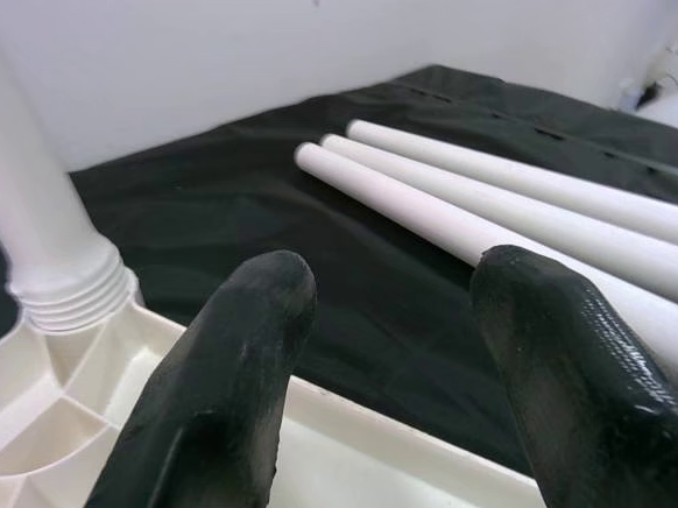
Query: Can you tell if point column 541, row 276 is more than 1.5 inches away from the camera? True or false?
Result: True.
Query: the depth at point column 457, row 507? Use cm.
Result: Roughly 20 centimeters.
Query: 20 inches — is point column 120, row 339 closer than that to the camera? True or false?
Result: True.
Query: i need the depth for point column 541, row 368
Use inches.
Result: Roughly 3 inches.
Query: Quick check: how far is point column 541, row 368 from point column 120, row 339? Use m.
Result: Roughly 0.23 meters.
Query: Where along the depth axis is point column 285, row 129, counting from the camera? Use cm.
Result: Roughly 52 centimeters.
